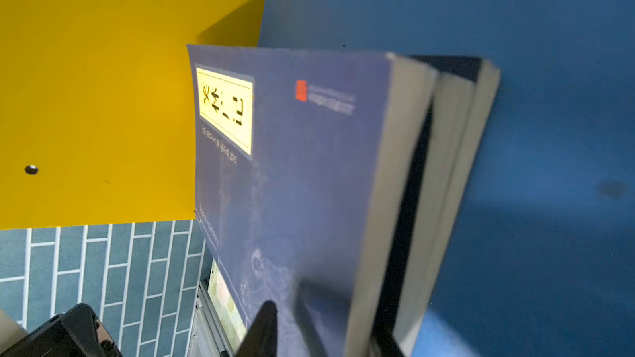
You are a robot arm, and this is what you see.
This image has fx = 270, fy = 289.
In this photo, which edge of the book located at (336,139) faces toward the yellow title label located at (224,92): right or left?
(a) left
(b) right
a
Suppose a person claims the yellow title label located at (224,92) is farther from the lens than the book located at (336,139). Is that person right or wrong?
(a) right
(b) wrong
a
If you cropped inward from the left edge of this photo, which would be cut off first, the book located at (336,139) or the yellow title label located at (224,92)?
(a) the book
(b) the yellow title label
b
